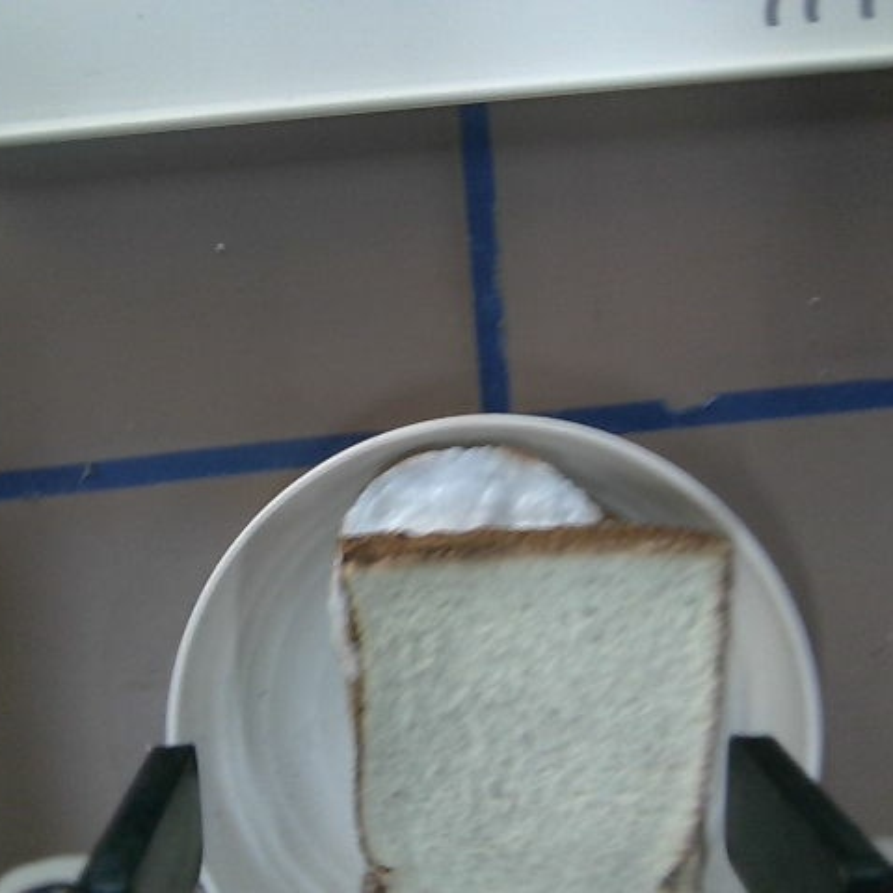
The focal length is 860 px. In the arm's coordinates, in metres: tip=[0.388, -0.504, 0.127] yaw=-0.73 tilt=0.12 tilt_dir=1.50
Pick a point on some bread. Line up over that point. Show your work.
Bread: pixel (534, 679)
Going straight down, the gripper lands at: (458, 658)
Error right in the picture ~ 0.022 m
Error up in the picture ~ -0.008 m
Picture right, in the arm's axes = (cos(yaw), sin(yaw)) = (cos(-0.73), sin(-0.73)) = (0.745, -0.667)
Picture up, in the arm's axes = (-sin(yaw), cos(yaw)) = (0.667, 0.745)
Move = error right * picture right + error up * picture up = 0.022 * (0.745, -0.667) + (-0.008) * (0.667, 0.745) = (0.011, -0.021) m
Target = tip + move = (0.388, -0.504) + (0.011, -0.021) = (0.399, -0.525) m
Length of the move = sqrt(0.011**2 + (-0.021)**2) = 0.024 m
Lined up before moving (within 0.02 m)? 0.024 >= 0.02, so no
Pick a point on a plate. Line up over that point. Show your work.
Plate: pixel (259, 696)
Going straight down, the gripper lands at: (458, 658)
Error right in the picture ~ -0.066 m
Error up in the picture ~ -0.023 m
Picture right, in the arm's axes = (cos(yaw), sin(yaw)) = (cos(-0.73), sin(-0.73)) = (0.745, -0.667)
Picture up, in the arm's axes = (-sin(yaw), cos(yaw)) = (0.667, 0.745)
Move = error right * picture right + error up * picture up = -0.066 * (0.745, -0.667) + (-0.023) * (0.667, 0.745) = (-0.065, 0.027) m
Target = tip + move = (0.388, -0.504) + (-0.065, 0.027) = (0.323, -0.477) m
Length of the move = sqrt((-0.065)**2 + 0.027**2) = 0.070 m
Lined up before moving (within 0.02 m)? 0.070 >= 0.02, so no
